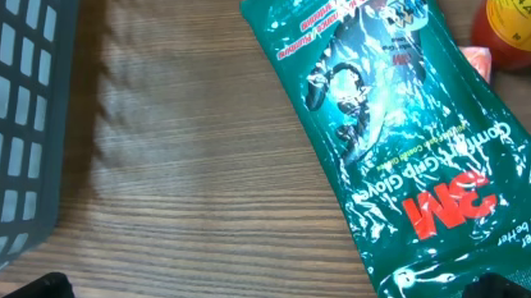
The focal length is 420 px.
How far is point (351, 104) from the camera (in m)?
0.304
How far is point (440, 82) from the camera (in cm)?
27.9
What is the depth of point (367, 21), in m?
0.300
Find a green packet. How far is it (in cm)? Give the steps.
Location: (461, 209)
Edges: (338, 199), (496, 96)
Size in pixels = √((496 - 338)² + (199 - 96)²) = 189 px
Physical size ≈ 12.6 cm
Depth = focal length × physical size / size in pixels = 420 × 12.6 / 189 = 28.0 cm
